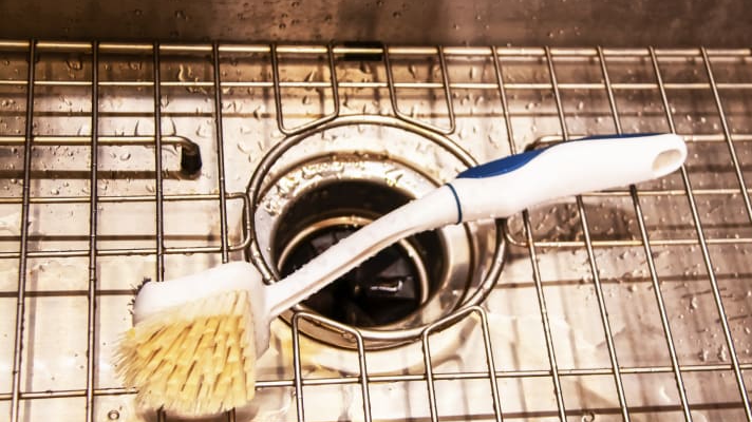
the brush head or the sink drain at (354,198) nearer to camera
Answer:
the brush head
the metal drain ring at (389,123) or the dish brush nearer to camera
Answer:
the dish brush
Is the white brush handle at (490,200) out past 100 centimeters from the camera?
Answer:
nope
i need the depth for the blue handle accent at (528,156)
Answer:
58.3 centimeters
